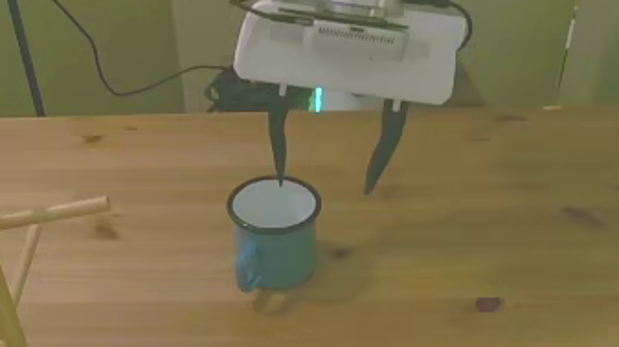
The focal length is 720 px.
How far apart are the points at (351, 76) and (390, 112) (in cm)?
5.1
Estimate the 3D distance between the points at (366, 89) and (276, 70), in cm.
8.3
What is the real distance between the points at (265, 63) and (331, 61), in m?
0.059
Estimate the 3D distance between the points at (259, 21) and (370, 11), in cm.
9.6
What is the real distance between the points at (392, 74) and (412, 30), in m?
0.042
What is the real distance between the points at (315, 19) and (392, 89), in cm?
9.4
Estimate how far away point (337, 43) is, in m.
0.646
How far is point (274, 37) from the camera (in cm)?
64.5
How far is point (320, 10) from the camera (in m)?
0.635
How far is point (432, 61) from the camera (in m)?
0.644
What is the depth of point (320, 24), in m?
0.642
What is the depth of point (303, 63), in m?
0.650
